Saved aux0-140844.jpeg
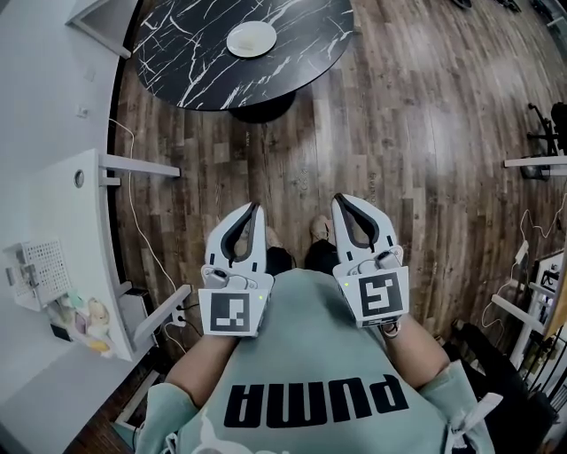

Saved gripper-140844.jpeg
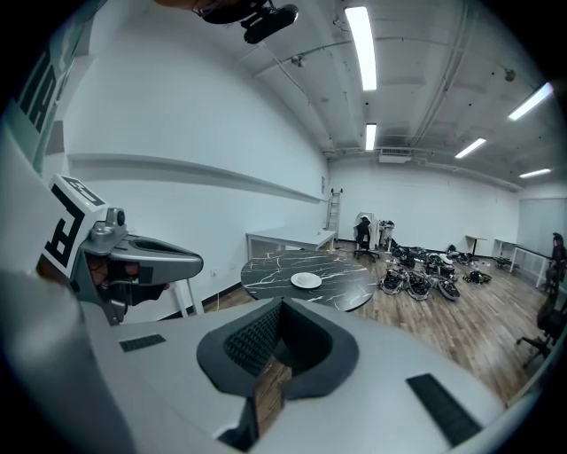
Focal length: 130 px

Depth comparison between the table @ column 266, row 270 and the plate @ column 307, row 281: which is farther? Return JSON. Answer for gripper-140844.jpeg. {"value": "table"}
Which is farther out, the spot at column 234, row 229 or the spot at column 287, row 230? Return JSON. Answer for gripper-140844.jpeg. {"value": "spot at column 287, row 230"}
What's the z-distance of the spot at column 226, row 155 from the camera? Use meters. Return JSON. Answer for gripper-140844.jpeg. {"value_m": 1.22}
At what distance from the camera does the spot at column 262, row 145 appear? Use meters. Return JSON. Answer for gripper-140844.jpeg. {"value_m": 1.65}
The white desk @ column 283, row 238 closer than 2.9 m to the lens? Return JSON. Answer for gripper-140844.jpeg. {"value": true}
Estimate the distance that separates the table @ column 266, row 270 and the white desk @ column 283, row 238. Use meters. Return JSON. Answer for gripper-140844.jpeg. {"value_m": 0.76}
